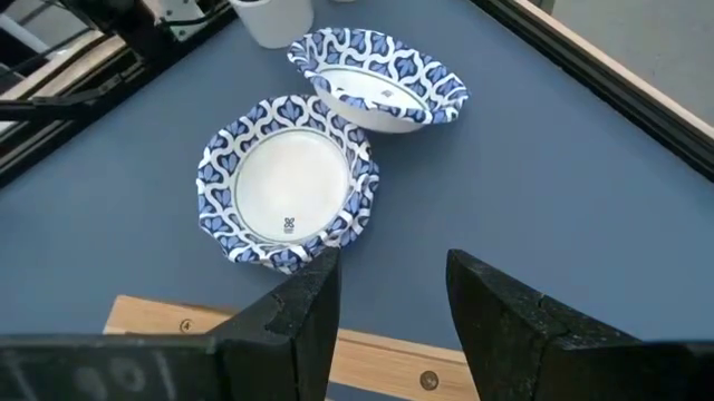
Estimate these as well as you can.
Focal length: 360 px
**Question:** depth of the surface at (257,246) relative to the surface at (595,385), how much more
No need to be exact.
**Answer:** The range offset of the surface at (257,246) beyond the surface at (595,385) is 297 mm.

**Question:** Estimate how far the surface at (299,197) lies from the surface at (282,131) in the physical scene. No need to be exact.
**Answer:** In the real scene, the surface at (282,131) and the surface at (299,197) are separated by 81 mm, point to point.

**Question:** closer one? the surface at (282,131) / the surface at (93,66)
**Answer:** Of the two, the surface at (282,131) and the surface at (93,66), the one nearest the camera is the surface at (282,131).

**Question:** Report the depth value at the surface at (608,281). No need to be exact.
**Answer:** The surface at (608,281) has a depth from the camera of 321 mm.

**Question:** So how far is the surface at (93,66) from the surface at (595,385)? No need to be exact.
**Answer:** The segment joining the surface at (93,66) and the surface at (595,385) has a length of 710 mm.

